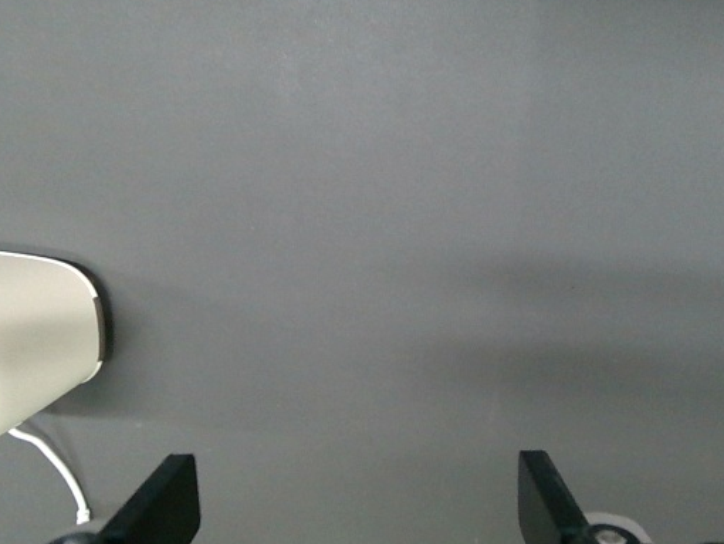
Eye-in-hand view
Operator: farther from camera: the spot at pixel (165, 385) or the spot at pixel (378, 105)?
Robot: The spot at pixel (165, 385)
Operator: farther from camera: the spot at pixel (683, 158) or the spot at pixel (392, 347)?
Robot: The spot at pixel (392, 347)
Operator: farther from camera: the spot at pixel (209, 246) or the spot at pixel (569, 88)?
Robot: The spot at pixel (209, 246)
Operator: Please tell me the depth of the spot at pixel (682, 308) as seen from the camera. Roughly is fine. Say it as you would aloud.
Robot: Forty-nine centimetres
